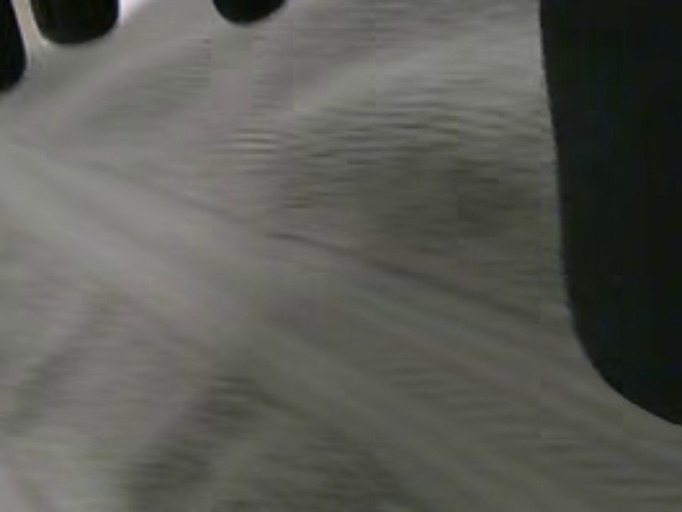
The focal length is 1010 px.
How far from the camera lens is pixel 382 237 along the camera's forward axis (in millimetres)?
208

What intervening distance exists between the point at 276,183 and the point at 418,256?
5.7 centimetres

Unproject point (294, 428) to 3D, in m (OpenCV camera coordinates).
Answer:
(-0.009, 0.032, 0.186)

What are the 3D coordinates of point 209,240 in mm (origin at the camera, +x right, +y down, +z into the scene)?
(-32, -4, 246)

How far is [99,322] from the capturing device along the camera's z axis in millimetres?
253

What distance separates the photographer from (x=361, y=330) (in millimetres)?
194

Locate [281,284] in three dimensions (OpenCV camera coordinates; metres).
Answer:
(-0.013, 0.006, 0.218)

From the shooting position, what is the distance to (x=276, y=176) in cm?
24.6

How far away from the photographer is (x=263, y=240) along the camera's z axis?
0.232 metres

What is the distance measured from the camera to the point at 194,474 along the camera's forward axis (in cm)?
19.3

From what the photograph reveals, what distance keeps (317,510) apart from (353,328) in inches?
1.54

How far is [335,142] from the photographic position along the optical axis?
0.786ft

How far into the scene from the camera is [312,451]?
18.0 cm

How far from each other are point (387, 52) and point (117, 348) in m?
0.098

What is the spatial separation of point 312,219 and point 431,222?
0.110 ft

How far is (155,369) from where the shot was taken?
224 mm
